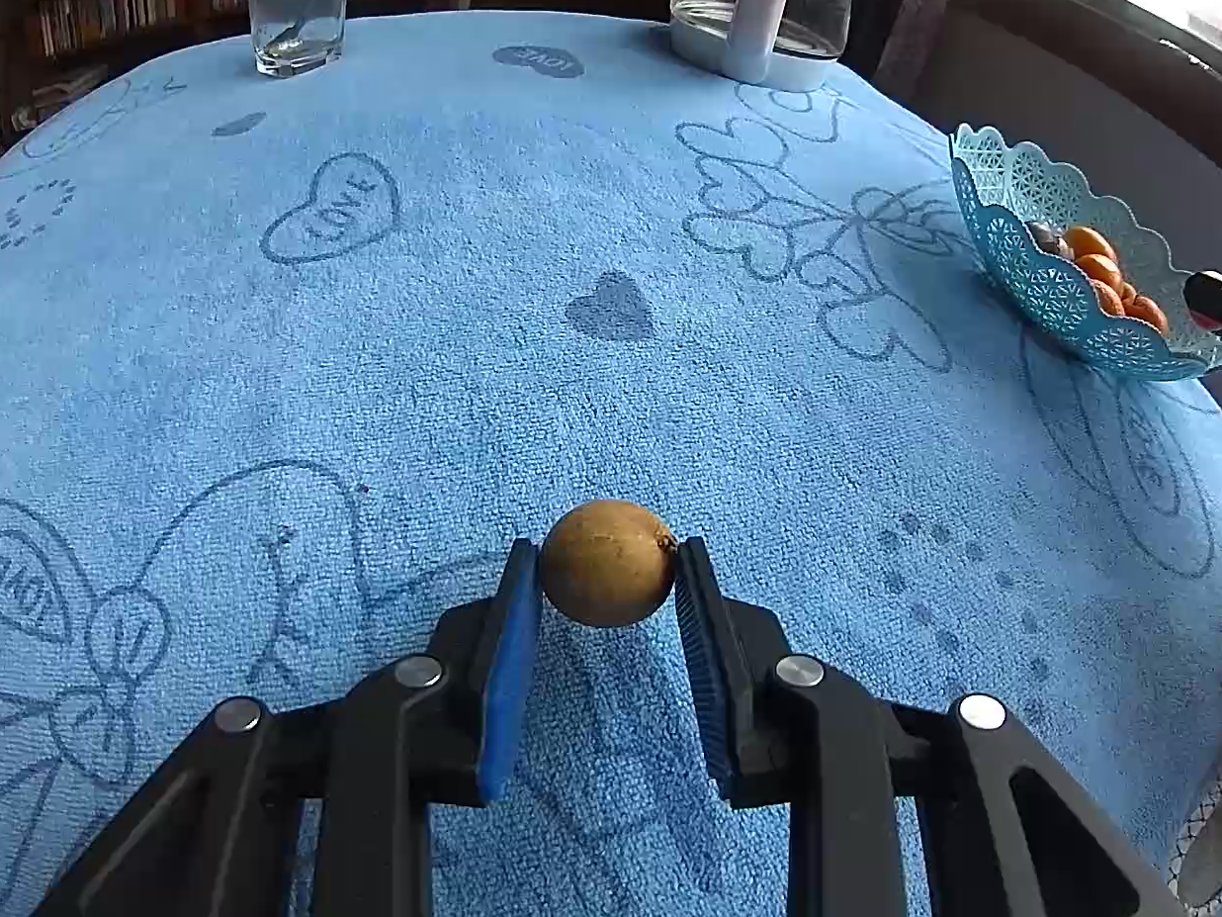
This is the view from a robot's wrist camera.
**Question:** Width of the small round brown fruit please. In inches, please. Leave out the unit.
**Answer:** 1.0

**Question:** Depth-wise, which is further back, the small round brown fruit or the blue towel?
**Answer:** blue towel

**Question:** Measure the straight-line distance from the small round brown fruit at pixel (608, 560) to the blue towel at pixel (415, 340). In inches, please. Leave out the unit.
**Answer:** 4.3

